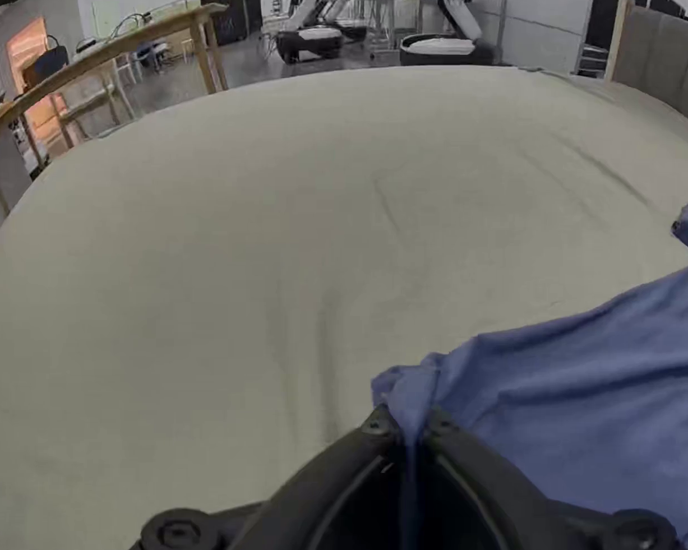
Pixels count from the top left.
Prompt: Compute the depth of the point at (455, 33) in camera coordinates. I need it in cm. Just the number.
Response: 193.9

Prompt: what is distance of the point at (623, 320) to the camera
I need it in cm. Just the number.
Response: 16.9

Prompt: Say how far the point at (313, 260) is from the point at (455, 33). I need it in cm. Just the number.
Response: 267.5

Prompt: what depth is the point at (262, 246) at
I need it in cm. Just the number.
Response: 27.7

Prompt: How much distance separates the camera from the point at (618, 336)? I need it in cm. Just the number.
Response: 15.6

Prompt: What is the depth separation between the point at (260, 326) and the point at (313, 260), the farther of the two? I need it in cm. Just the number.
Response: 3.8

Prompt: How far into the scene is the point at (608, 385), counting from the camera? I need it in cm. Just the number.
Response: 13.6

